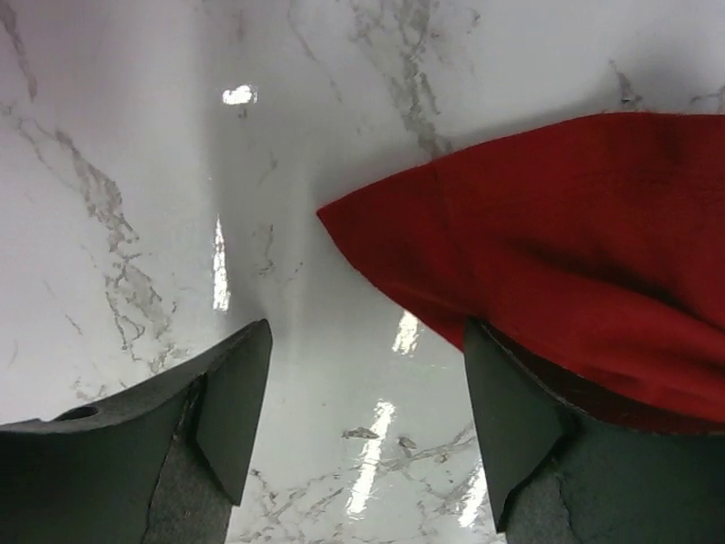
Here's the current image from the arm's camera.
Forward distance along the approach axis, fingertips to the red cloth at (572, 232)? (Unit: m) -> 0.015 metres
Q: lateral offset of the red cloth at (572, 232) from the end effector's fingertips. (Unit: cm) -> 6.4 centimetres to the right
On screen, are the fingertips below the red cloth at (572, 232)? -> yes
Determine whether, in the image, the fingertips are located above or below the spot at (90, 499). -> above
